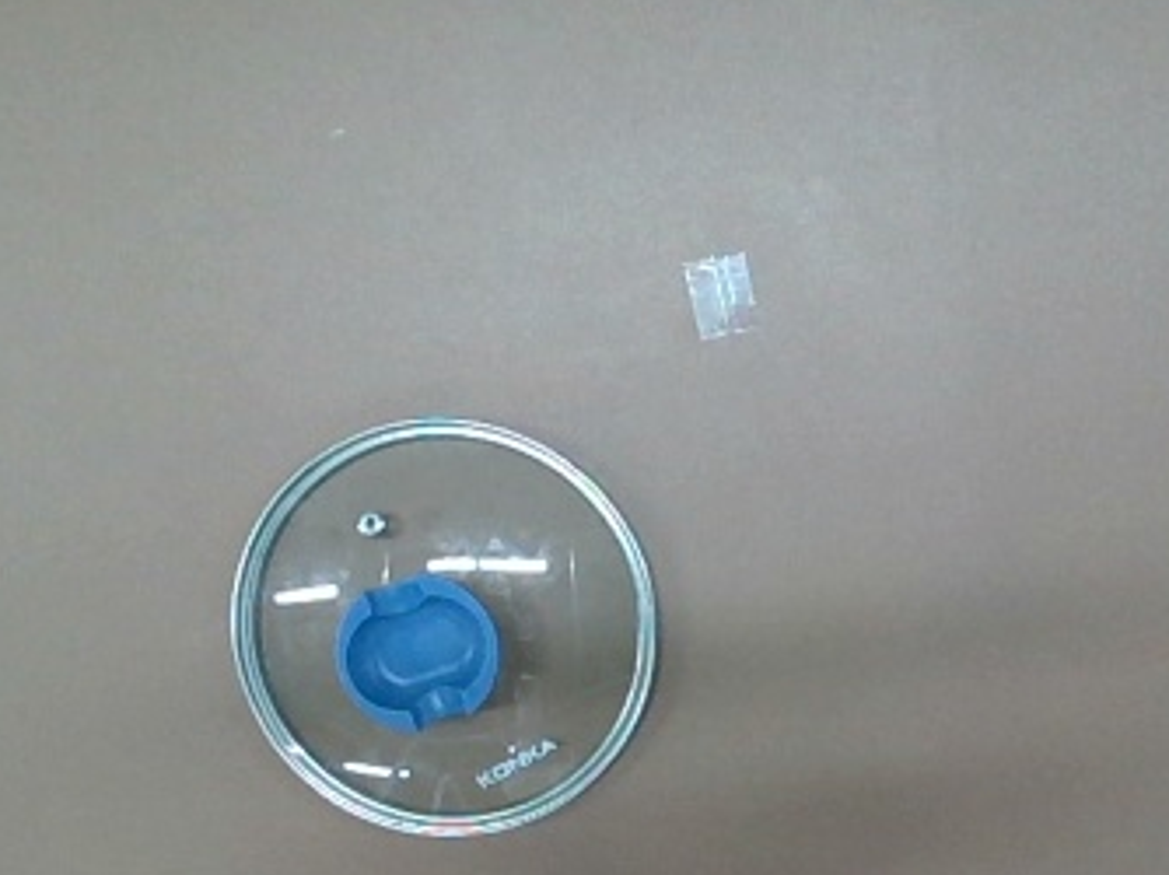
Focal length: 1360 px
The blue knob located at (x=421, y=649) lies at roughly 52.1 centimetres from the camera.
To grasp the blue knob located at (x=421, y=649), the gripper must open about 6.5 centimetres.
